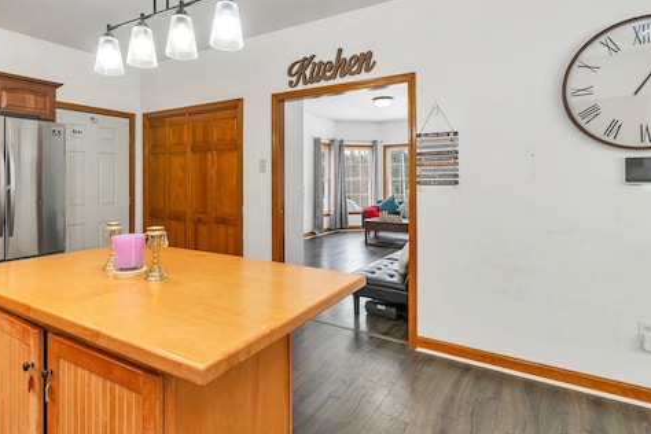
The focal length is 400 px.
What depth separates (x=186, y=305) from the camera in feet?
3.86

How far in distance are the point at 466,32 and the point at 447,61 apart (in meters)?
0.21

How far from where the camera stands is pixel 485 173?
9.11 feet

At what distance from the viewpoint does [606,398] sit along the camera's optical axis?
2484 mm

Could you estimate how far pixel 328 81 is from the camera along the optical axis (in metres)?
3.29

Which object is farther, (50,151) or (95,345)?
(50,151)

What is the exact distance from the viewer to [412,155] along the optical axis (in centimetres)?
301

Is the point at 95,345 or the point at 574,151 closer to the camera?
the point at 95,345

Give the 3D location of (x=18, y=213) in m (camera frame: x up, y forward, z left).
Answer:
(0.03, 2.85, 2.35)

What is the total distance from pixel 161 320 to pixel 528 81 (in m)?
2.59

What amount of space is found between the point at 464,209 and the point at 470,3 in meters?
1.41

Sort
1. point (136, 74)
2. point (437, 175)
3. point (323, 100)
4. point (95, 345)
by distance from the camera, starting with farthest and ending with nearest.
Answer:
point (323, 100)
point (136, 74)
point (437, 175)
point (95, 345)

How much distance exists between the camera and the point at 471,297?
286cm

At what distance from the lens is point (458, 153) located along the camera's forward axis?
2852mm

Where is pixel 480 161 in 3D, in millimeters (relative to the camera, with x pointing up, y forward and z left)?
(385, 2788, -1042)

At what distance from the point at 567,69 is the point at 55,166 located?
12.3 ft

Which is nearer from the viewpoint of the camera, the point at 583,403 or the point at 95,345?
the point at 95,345

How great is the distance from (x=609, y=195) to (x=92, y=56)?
15.3 ft

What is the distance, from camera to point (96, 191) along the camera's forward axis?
13.5 ft

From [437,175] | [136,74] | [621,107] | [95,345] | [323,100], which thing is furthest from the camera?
[323,100]

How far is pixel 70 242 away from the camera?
3.91m

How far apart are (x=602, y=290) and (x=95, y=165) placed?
4538 millimetres

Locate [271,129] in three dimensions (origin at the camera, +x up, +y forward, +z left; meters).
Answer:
(0.81, 3.60, 0.51)
